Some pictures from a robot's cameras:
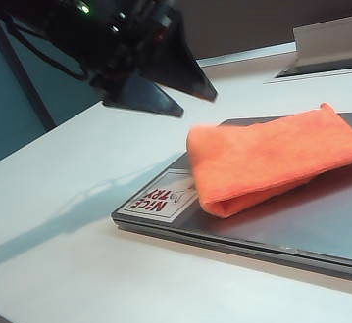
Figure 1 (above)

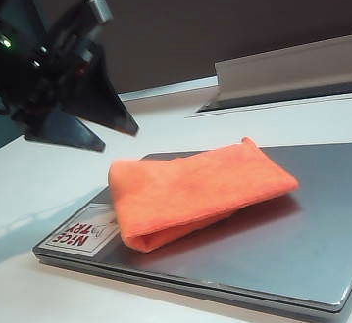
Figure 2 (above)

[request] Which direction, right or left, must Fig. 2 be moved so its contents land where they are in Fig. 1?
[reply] Right
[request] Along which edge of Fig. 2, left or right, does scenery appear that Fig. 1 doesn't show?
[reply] Right
